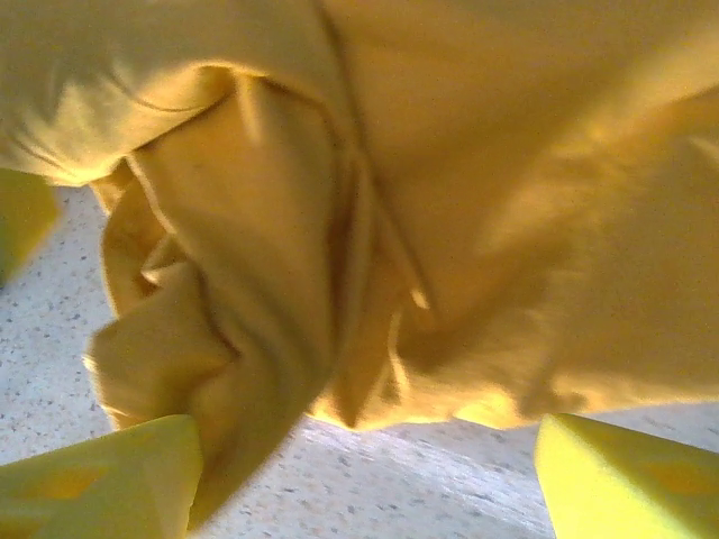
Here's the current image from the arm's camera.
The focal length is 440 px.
The separation between the fingertips and the t-shirt seen at (449, 168) measures 127 mm.
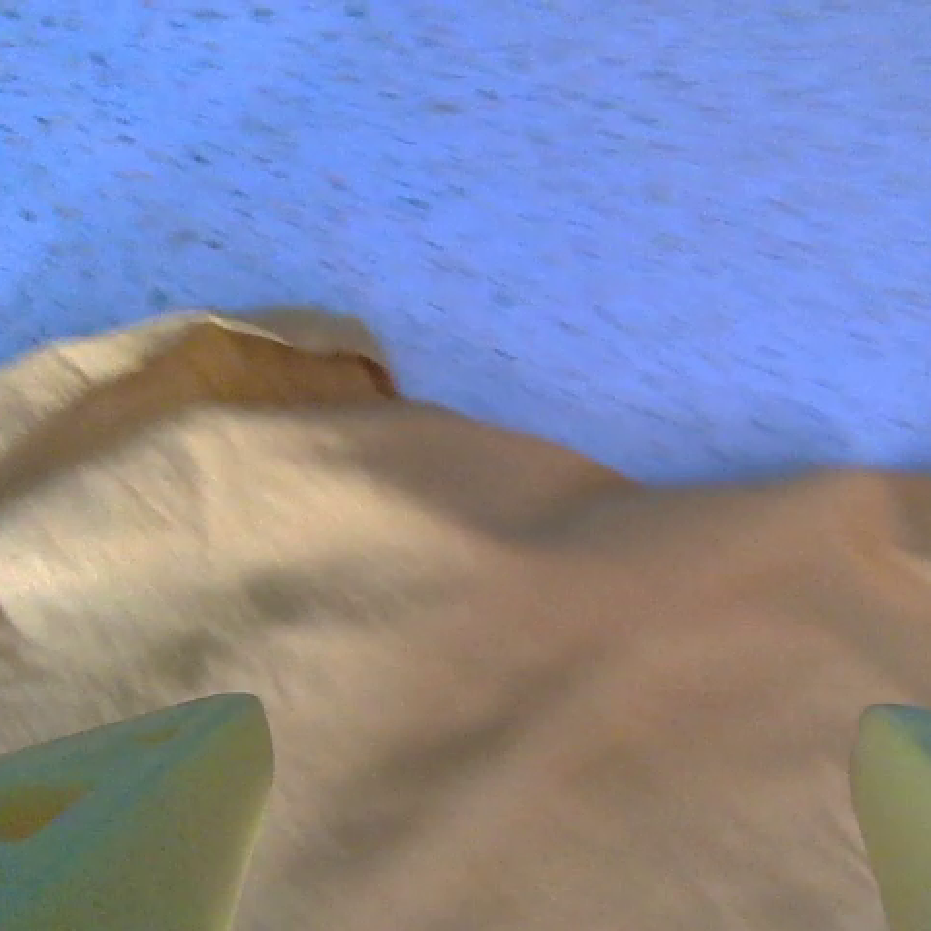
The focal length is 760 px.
The separation between the fingertips and the fabric seen at (571, 619) measures 116 mm.
